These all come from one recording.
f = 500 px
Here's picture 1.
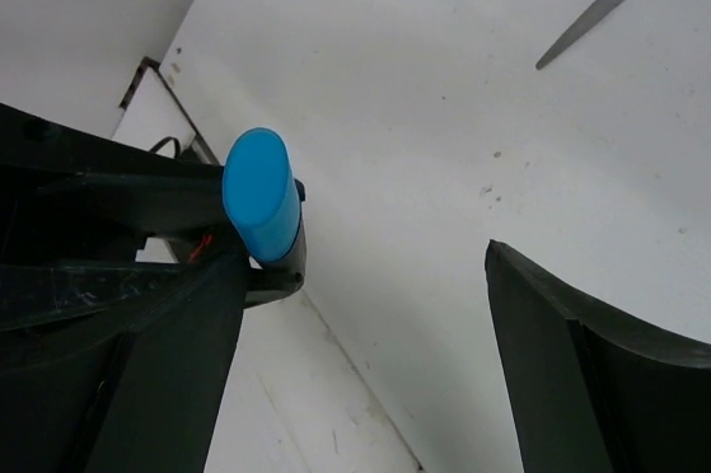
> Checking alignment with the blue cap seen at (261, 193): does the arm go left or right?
Left, that's it.
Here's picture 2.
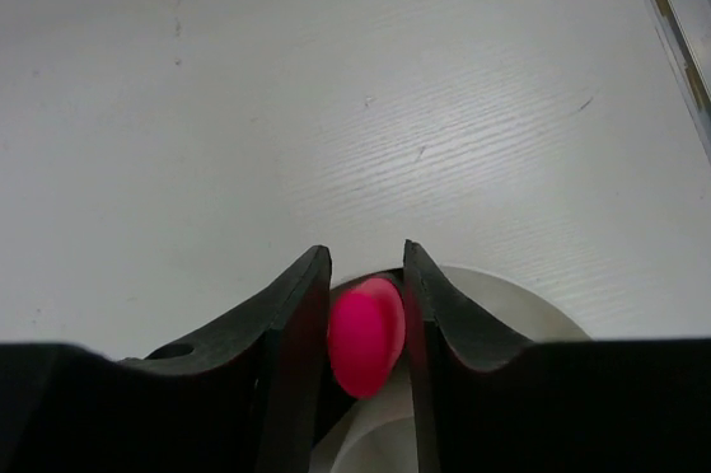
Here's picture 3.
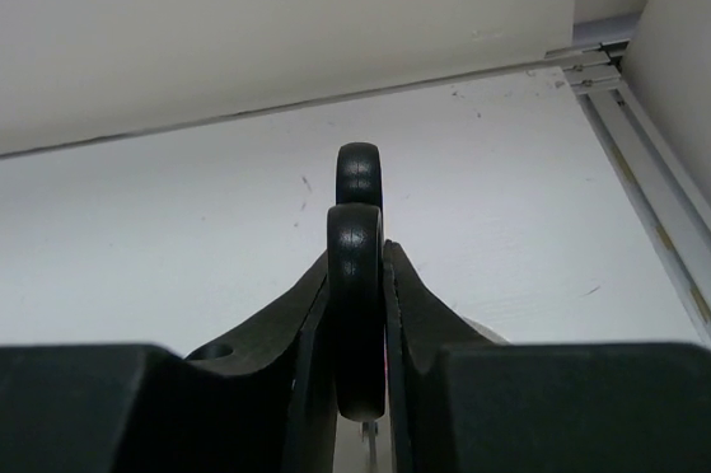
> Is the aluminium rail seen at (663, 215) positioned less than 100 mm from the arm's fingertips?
no
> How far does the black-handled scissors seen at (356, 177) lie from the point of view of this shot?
Approximately 113 mm.
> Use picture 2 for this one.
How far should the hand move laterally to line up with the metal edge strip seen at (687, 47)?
Looks like 179 mm to the right.
